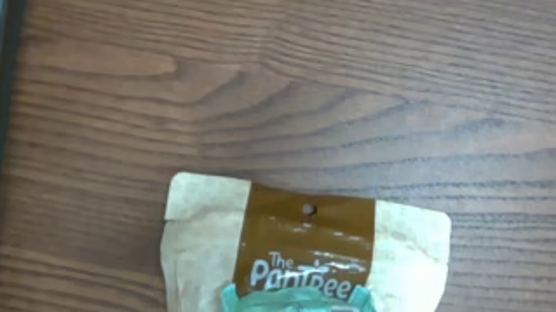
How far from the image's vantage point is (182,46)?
32.7cm

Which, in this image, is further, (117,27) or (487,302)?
(117,27)

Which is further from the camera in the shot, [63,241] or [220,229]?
[63,241]

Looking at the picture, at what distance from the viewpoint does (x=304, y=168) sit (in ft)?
1.036

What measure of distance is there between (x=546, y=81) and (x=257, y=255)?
0.613 ft

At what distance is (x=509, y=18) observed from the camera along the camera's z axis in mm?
321

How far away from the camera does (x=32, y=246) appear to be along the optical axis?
31.8cm

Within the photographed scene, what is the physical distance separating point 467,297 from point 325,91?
13.9 centimetres

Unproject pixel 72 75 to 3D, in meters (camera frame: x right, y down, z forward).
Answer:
(-0.116, -0.045, 0.328)

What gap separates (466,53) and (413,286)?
13.3cm

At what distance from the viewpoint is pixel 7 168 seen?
32.3 centimetres

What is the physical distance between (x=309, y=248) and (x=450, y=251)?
0.082m

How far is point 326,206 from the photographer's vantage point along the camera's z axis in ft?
0.994

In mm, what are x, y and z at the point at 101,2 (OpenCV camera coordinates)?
(-99, -86, 332)

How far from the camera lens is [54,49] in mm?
330

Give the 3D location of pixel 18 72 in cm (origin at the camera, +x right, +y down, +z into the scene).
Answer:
(-14.7, -4.7, 32.9)

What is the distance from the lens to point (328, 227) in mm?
295

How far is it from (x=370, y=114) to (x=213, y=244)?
11.2 cm

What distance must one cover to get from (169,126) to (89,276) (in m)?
0.095

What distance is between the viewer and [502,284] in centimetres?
30.4
